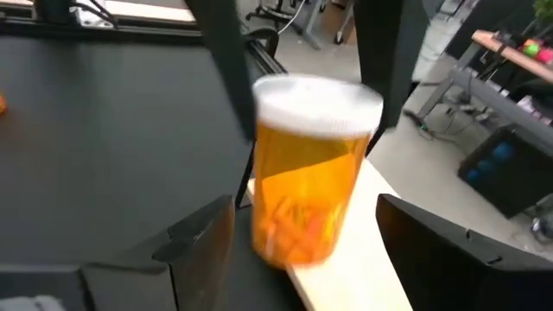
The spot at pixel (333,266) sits 0.3 m from the camera.
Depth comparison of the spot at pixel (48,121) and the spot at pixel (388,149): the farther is the spot at pixel (388,149).
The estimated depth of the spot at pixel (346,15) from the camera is 3.4 m.
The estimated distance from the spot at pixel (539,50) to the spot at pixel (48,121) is 2.8 m.
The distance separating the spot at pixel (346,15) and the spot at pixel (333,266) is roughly 3.7 m.
